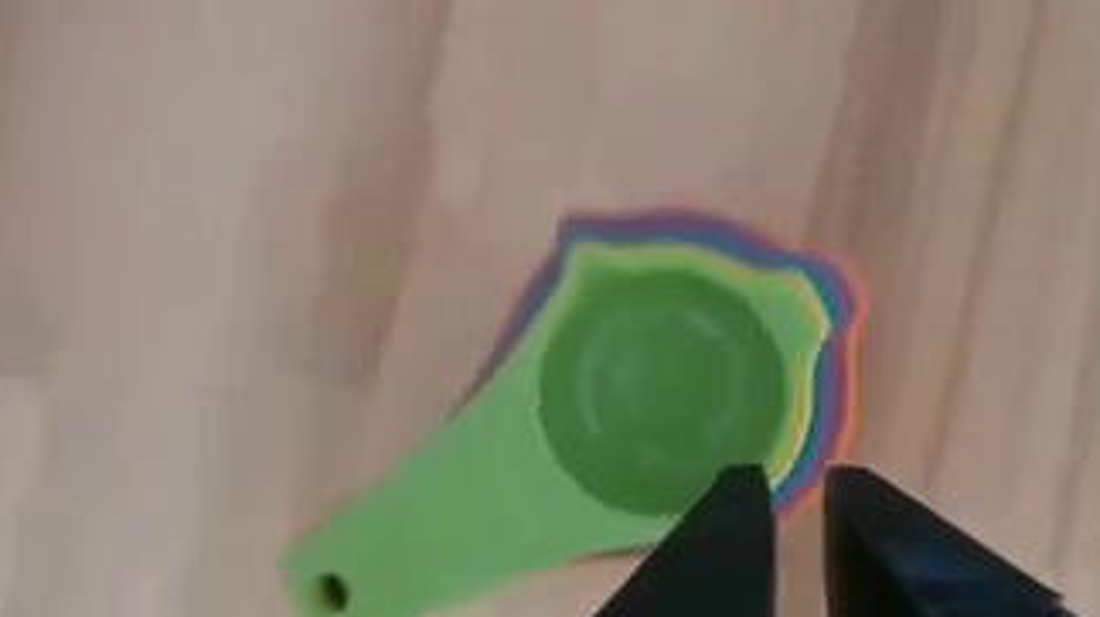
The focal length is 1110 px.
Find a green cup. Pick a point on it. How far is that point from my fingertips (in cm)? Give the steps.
Where the fingertips would meet: at (811, 508), depth ≈ 10.9 cm
Green cup: at (628, 380), depth ≈ 25.7 cm
Ahead = object depth - fingertip depth = 25.7 - 10.9 = 14.8 cm
Right of the fingertips ≈ -2.8 cm
Down from the fingertips ≈ -0.5 cm
Total distance = sqrt(ahead^2 + right^2 + down^2) = sqrt(14.8^2 + (-2.8)^2 + (-0.5)^2) = 15.1 cm
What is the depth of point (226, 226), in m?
0.316
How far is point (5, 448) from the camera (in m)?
0.316
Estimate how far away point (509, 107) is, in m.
0.316
